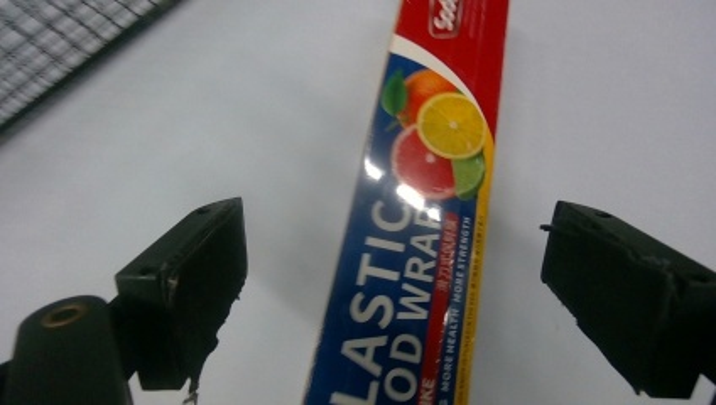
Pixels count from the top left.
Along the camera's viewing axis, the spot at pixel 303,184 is 199 millimeters out.
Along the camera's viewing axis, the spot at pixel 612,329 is 73 millimeters out.
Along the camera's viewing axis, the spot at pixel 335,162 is 204 millimeters out.
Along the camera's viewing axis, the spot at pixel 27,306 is 172 millimeters out.
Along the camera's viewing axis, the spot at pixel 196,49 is 225 millimeters out.
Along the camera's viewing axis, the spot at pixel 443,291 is 129 millimeters out.
